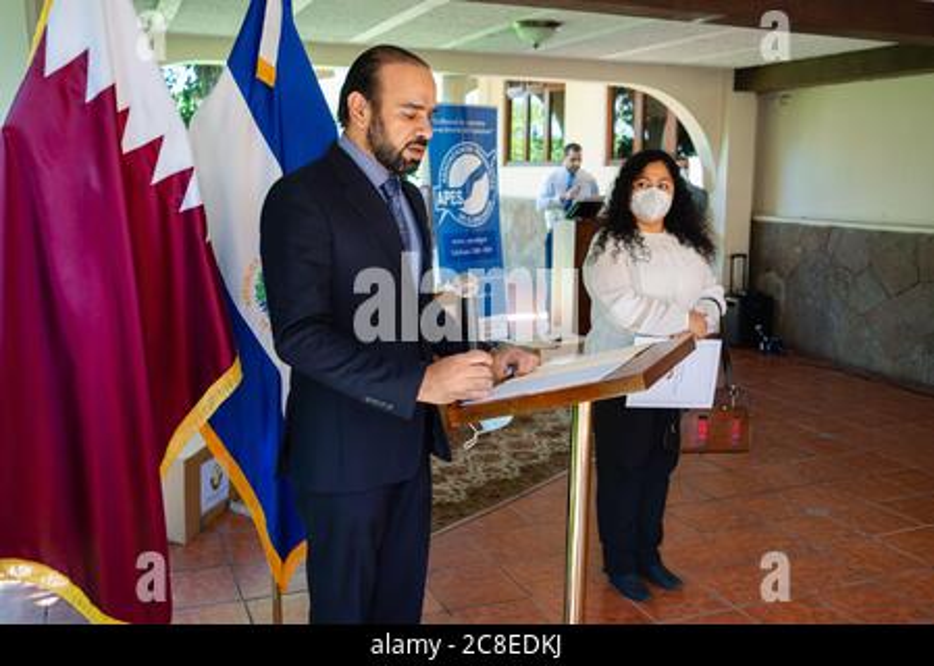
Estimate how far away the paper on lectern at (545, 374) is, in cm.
146.1
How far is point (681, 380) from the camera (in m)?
2.701
